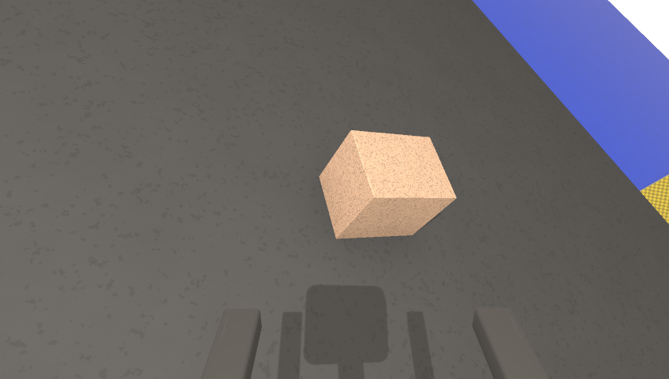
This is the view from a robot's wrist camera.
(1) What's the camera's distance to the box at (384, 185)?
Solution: approx. 0.335 m
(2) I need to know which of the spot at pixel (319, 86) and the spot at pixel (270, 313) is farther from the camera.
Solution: the spot at pixel (319, 86)
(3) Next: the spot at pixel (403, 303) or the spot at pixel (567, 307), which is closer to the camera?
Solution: the spot at pixel (403, 303)
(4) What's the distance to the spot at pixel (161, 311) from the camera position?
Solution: approx. 0.286 m
